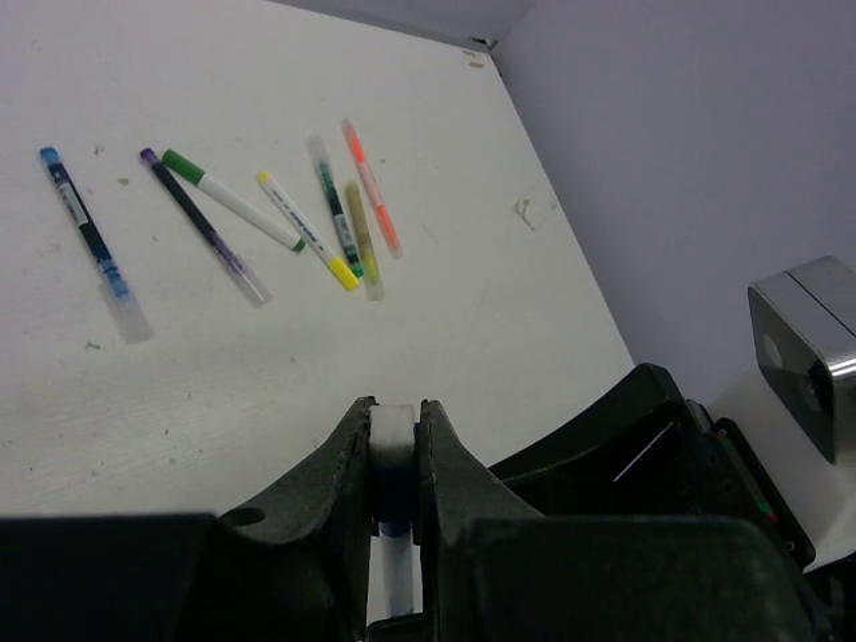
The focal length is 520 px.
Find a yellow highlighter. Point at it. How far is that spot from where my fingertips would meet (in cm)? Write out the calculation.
Where the fingertips would meet: at (407, 411), depth ≈ 14.8 cm
Yellow highlighter: at (335, 261), depth ≈ 44.5 cm
Ahead = object depth - fingertip depth = 44.5 - 14.8 = 29.7 cm
Right of the fingertips ≈ -7.8 cm
Down from the fingertips ≈ -7.8 cm
Distance = √(ahead² + right² + down²) = √(29.7² + (-7.8)² + (-7.8)²) = 31.7 cm
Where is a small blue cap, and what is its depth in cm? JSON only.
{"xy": [48, 154], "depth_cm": 33.9}
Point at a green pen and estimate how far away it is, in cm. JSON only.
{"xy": [316, 147], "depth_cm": 48.6}
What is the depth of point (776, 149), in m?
0.58
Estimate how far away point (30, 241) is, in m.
0.32
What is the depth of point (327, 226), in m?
0.46
